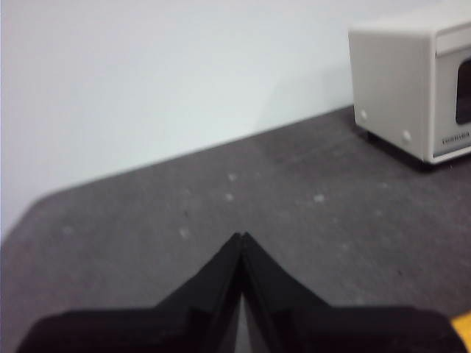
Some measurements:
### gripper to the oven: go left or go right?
right

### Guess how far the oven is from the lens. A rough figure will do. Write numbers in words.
forty-six centimetres

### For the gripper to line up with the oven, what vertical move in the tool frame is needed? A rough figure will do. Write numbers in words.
up by three centimetres

